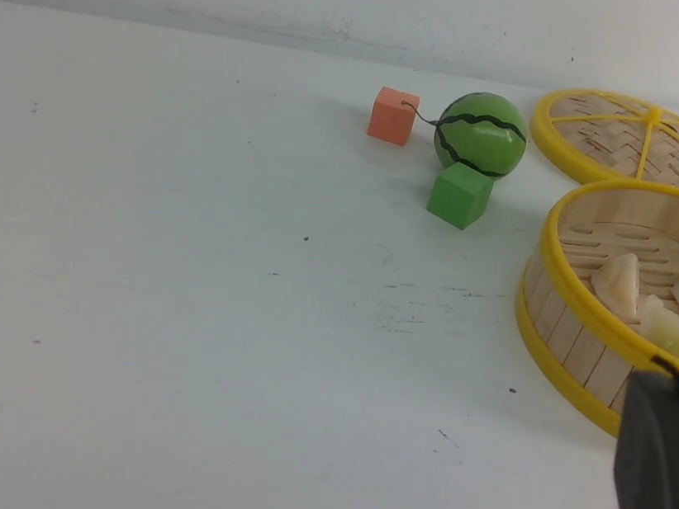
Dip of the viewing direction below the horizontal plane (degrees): 37
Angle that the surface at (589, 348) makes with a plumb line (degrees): 4
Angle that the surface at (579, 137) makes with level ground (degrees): 9
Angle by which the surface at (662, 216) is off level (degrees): 81
